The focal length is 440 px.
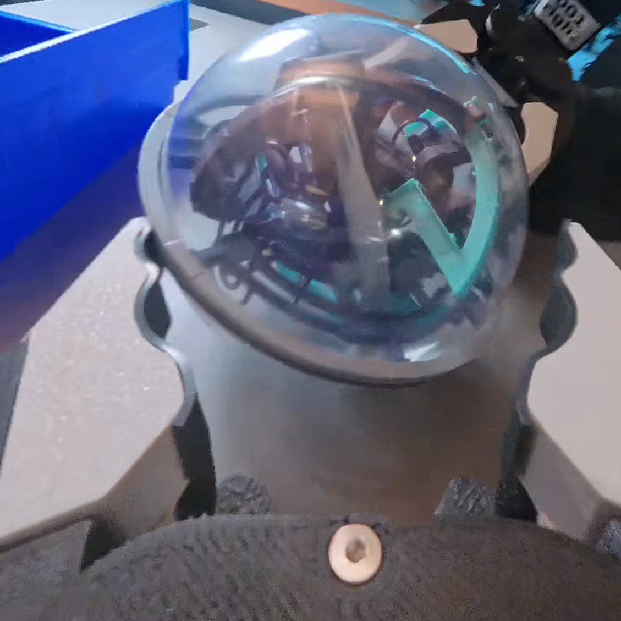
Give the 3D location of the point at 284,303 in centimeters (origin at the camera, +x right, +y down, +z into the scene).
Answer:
(-0.6, -0.3, 12.1)

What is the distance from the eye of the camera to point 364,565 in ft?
0.184

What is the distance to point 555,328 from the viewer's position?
9.6 centimetres

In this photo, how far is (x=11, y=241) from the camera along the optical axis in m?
0.258

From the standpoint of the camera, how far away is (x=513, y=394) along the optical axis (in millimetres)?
239

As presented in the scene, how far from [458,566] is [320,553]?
1.5 centimetres

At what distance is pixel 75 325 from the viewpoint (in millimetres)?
93

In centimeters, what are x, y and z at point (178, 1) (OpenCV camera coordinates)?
(-10.4, -24.6, 33.3)

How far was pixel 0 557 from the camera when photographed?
6.3 cm

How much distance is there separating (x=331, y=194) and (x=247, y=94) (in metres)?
0.042

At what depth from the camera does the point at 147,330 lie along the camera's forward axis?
9.1 centimetres

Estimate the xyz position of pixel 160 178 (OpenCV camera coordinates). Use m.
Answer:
(-0.042, -0.039, 0.128)

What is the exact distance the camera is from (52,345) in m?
0.089

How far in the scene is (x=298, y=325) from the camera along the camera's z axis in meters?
0.121

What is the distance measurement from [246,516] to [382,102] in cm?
11.7
